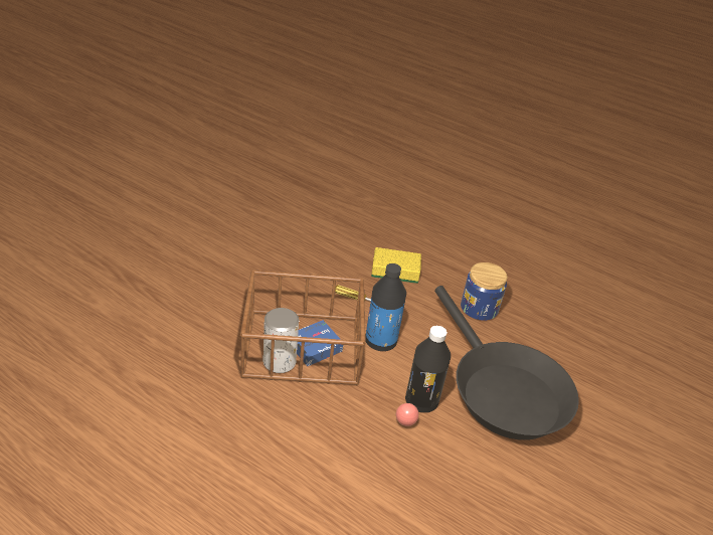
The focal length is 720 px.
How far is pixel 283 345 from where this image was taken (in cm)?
137.2

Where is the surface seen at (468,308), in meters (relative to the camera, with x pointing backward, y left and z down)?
(-1.600, -0.248, 0.091)

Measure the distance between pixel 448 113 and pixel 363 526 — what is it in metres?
1.567

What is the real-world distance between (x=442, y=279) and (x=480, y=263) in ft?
0.453

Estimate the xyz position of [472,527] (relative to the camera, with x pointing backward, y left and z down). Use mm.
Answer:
(-1201, -193, 434)

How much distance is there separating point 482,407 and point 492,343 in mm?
149

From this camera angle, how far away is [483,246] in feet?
5.998

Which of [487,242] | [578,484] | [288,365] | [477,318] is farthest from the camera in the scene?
[487,242]

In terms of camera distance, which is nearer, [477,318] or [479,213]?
[477,318]

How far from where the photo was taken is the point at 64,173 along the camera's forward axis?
6.211 ft

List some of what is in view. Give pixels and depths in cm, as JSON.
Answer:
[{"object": "pan", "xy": [512, 385], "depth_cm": 145.7}, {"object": "box", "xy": [317, 350], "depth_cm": 144.5}, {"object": "sponge", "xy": [400, 257], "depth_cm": 169.8}, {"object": "bottle", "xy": [428, 371], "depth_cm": 131.2}]

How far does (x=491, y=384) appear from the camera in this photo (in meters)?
1.454

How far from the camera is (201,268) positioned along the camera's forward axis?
165.0 cm

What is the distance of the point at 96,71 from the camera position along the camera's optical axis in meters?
2.374

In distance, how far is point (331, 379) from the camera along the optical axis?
1.410 meters

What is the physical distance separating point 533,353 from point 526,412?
0.139 metres

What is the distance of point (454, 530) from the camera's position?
1.193 m

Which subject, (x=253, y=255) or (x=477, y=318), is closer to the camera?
(x=477, y=318)
